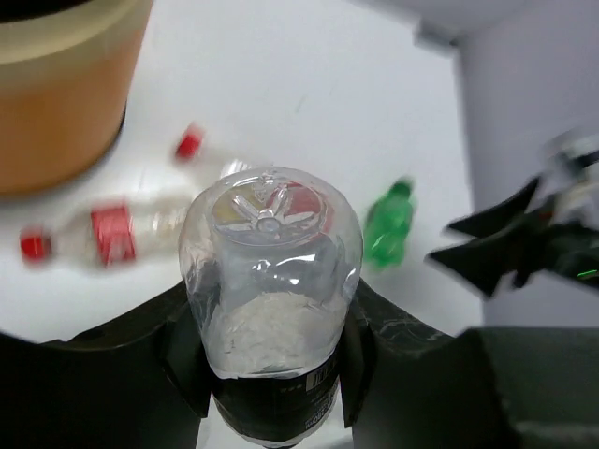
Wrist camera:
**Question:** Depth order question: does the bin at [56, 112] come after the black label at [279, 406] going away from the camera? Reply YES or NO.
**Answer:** YES

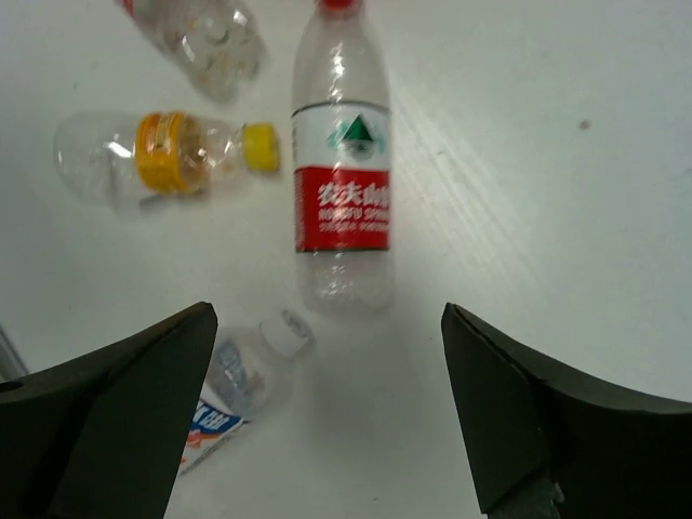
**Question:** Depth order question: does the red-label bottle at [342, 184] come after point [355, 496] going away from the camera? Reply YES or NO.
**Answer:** NO

